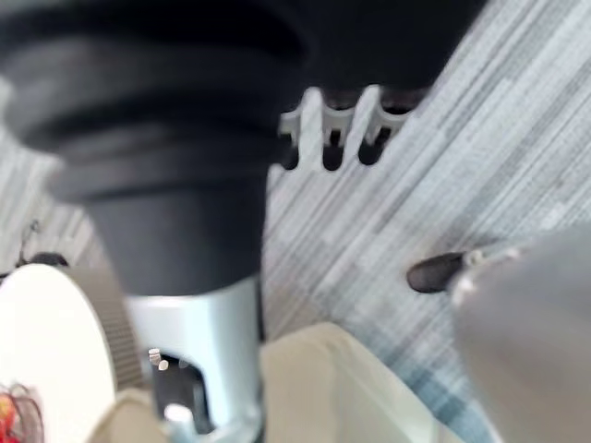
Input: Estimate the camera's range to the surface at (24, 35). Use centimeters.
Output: 4.1
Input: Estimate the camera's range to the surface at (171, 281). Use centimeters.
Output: 6.1
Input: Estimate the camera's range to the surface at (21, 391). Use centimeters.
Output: 51.5
